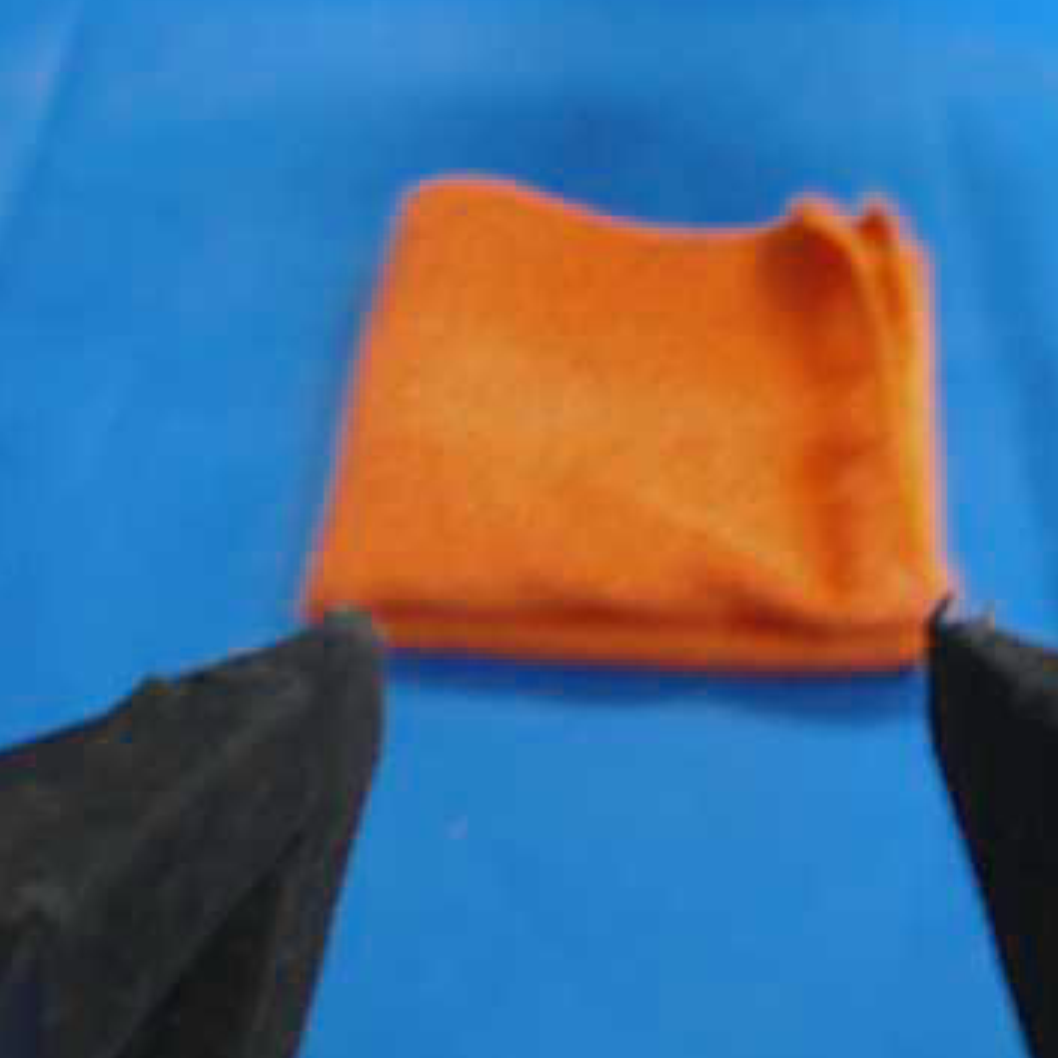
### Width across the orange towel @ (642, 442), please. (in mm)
approx. 140 millimeters

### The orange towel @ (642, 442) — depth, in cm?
approx. 45.5 centimeters

